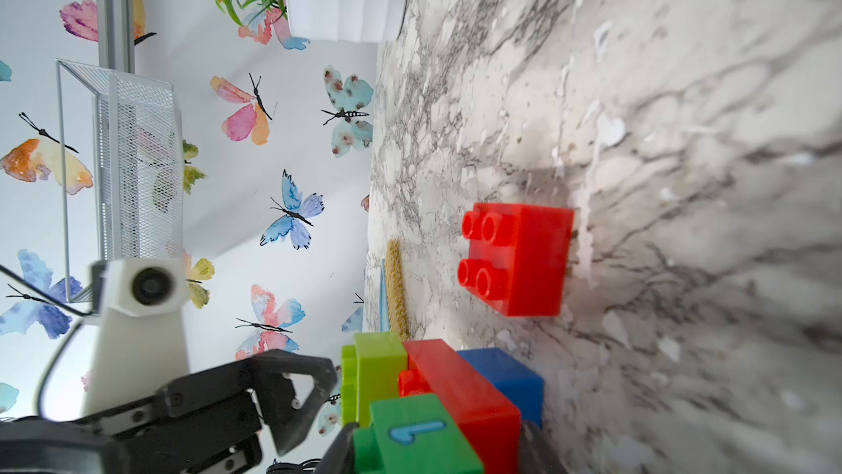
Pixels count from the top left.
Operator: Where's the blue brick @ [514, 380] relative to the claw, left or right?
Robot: Looks like right.
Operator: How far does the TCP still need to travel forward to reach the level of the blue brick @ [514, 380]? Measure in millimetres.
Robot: 15 millimetres along the approach axis.
